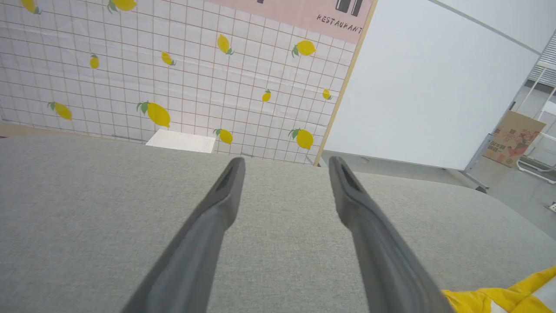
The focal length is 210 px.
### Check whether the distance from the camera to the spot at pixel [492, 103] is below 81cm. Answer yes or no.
No

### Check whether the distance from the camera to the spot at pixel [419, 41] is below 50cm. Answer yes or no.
No

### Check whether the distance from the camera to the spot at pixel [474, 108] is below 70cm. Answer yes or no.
No

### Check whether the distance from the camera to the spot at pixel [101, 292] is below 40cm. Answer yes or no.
Yes

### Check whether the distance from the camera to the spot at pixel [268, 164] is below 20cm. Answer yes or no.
No

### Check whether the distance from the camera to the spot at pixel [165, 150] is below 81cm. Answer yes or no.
Yes

